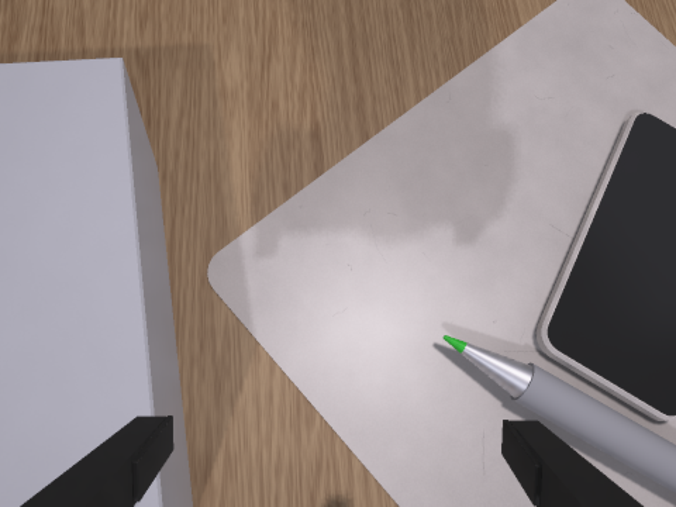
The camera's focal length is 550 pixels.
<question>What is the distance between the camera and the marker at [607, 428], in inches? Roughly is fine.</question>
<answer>9</answer>
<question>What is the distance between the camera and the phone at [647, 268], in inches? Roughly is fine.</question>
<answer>11</answer>
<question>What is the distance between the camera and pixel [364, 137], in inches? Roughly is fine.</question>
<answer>11</answer>
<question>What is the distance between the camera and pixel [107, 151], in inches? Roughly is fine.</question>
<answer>7</answer>
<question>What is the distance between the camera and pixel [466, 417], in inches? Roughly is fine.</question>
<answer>9</answer>
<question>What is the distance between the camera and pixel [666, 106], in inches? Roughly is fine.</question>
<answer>13</answer>
